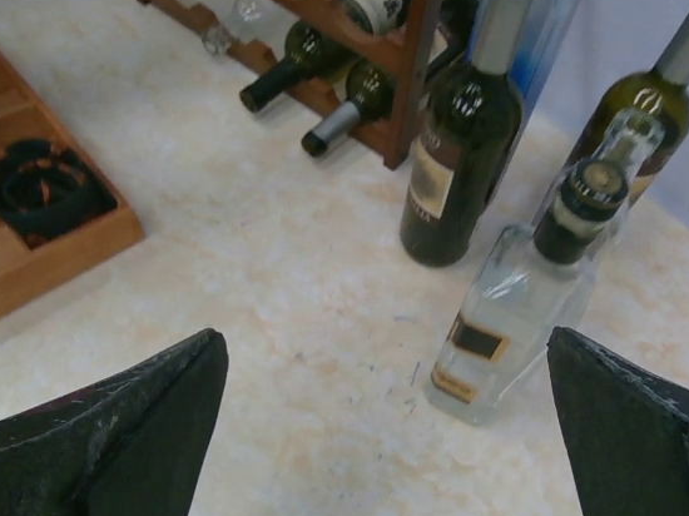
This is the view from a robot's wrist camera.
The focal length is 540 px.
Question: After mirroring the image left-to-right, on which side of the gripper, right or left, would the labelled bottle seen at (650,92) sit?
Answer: Left

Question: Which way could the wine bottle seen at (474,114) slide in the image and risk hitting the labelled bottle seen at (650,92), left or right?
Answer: Right

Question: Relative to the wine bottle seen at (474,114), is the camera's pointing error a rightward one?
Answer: No

